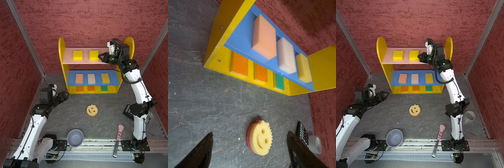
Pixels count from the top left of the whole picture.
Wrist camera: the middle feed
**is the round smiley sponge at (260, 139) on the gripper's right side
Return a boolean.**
True

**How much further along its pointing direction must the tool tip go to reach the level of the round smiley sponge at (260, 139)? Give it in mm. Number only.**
155

